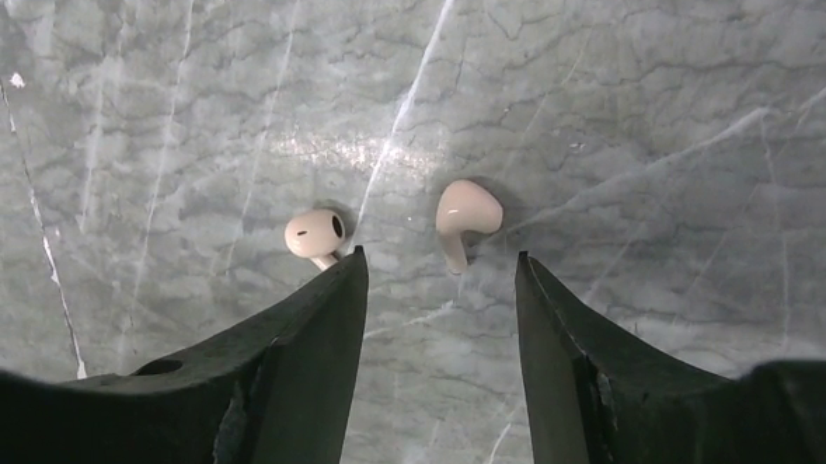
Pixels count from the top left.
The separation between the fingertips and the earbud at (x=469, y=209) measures 0.021 meters.
